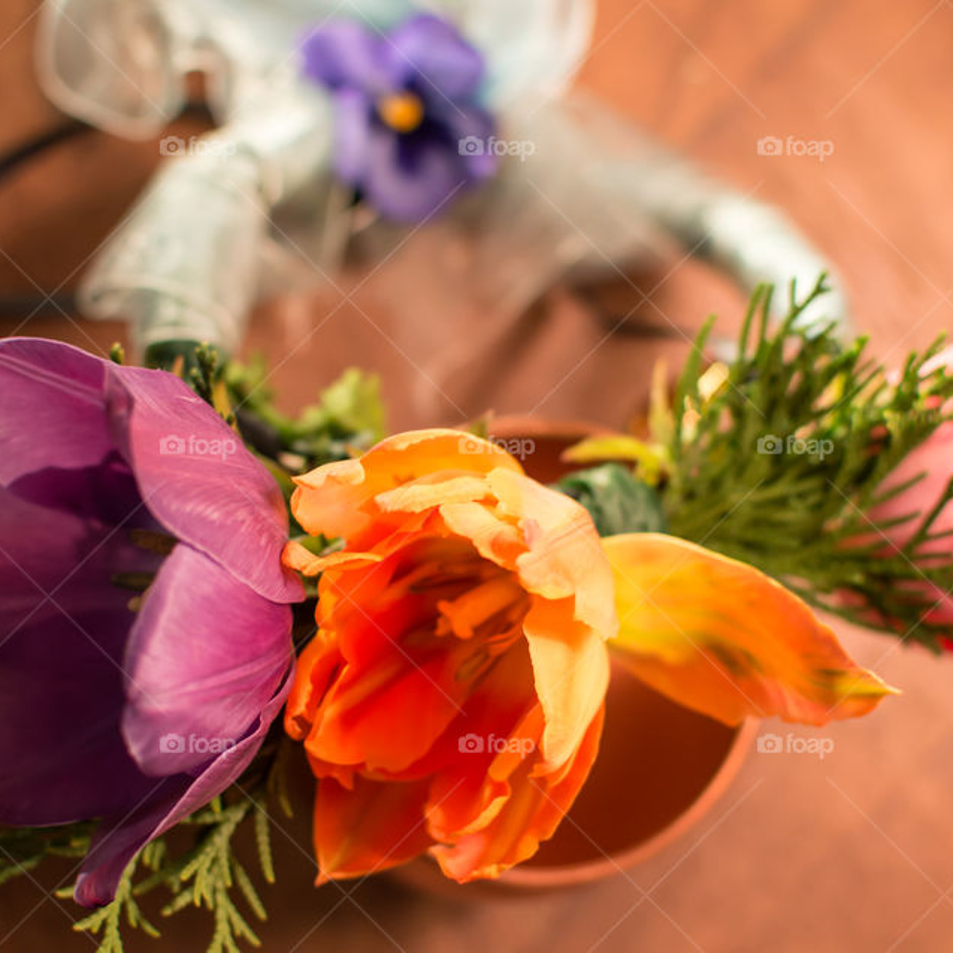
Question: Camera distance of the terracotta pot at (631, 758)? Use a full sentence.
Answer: The camera is separated from the terracotta pot at (631, 758) by 0.215 metres.

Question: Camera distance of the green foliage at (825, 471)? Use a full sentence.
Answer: The camera is separated from the green foliage at (825, 471) by 0.199 metres.

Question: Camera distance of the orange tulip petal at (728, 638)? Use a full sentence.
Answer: The camera is separated from the orange tulip petal at (728, 638) by 0.160 metres.

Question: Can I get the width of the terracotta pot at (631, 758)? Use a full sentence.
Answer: A grasp on the terracotta pot at (631, 758) requires a jaw opening of about 0.078 metres.

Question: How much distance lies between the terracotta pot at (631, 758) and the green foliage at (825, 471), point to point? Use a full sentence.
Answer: Taking depth into account, the terracotta pot at (631, 758) and the green foliage at (825, 471) are 0.061 metres apart.

